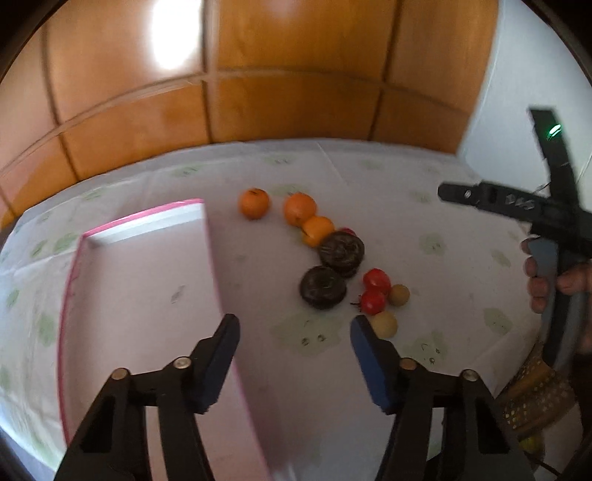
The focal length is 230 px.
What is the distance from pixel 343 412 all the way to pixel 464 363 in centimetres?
16.6

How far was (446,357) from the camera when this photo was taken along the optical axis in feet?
0.669

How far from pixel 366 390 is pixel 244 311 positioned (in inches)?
5.75

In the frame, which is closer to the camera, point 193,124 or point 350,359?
point 350,359

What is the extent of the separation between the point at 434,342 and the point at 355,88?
512 mm

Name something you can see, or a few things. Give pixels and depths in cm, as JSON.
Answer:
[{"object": "pink-rimmed shallow tray", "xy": [141, 222], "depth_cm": 25.6}]

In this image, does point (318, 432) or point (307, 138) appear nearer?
point (318, 432)

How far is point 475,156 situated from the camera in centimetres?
51.6

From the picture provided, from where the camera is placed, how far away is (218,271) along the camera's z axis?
0.822 ft

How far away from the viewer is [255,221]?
0.302 metres

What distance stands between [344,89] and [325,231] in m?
0.377

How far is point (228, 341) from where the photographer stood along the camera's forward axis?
96mm

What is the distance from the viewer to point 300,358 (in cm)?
20.1

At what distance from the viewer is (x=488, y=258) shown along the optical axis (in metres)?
0.313

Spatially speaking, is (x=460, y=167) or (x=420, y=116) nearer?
(x=420, y=116)

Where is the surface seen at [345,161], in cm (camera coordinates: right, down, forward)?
(10.3, -19.2, 42.1)

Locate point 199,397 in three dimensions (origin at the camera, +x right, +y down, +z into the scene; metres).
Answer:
(-0.032, 0.047, 0.061)

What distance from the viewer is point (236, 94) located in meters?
0.369
